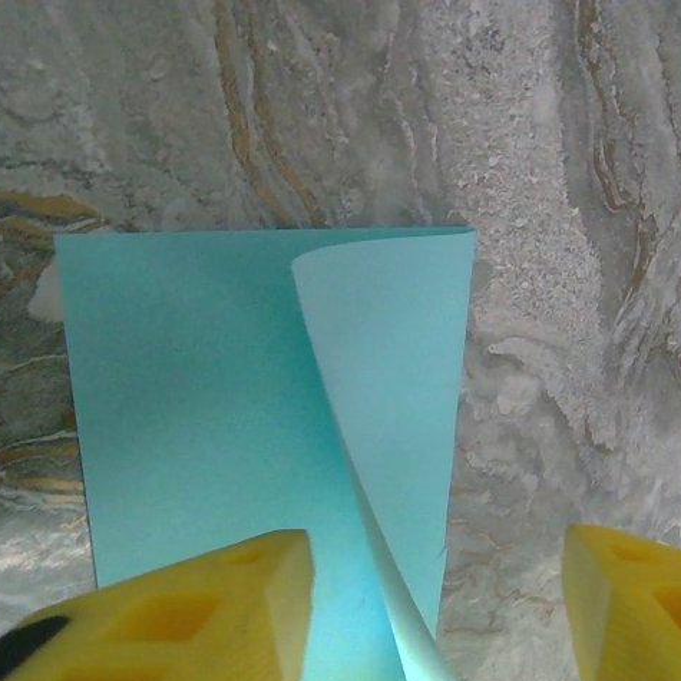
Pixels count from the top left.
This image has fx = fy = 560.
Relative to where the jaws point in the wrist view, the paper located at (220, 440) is 0.3 centimetres up.
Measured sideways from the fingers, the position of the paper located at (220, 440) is 4.4 centimetres left.
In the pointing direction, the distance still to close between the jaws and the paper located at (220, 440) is 2.8 centimetres.
